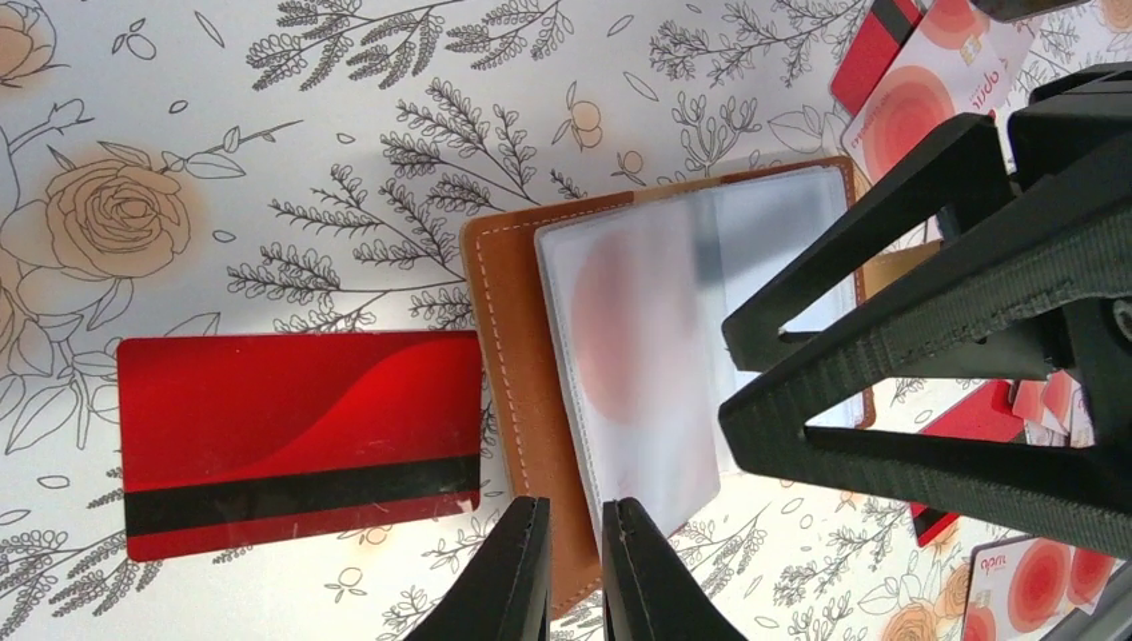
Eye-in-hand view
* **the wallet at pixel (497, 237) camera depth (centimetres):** 12.7
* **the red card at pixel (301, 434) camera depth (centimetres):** 14.8
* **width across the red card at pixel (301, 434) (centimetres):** 5.3
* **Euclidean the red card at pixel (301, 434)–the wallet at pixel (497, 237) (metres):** 0.074
